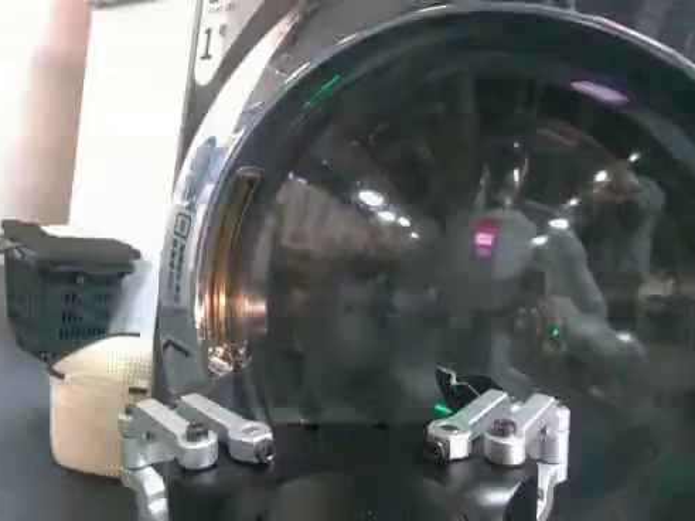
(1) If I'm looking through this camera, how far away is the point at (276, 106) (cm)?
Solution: 38.6 centimeters
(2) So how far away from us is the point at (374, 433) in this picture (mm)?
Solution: 154 millimeters
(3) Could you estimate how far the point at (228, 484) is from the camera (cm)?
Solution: 12.0 centimeters
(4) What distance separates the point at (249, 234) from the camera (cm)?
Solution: 44.6 centimeters
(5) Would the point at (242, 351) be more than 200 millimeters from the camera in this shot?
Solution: Yep
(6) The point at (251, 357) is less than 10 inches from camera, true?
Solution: Nope
